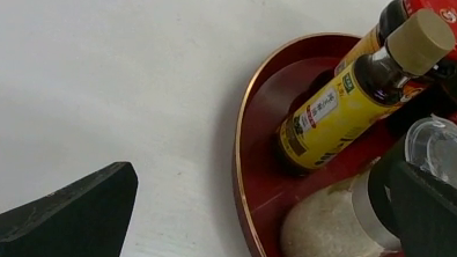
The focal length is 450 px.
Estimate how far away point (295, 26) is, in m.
0.435
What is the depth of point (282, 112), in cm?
36.6
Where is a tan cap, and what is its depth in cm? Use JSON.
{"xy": [420, 41], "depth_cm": 23.4}
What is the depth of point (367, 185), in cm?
25.1
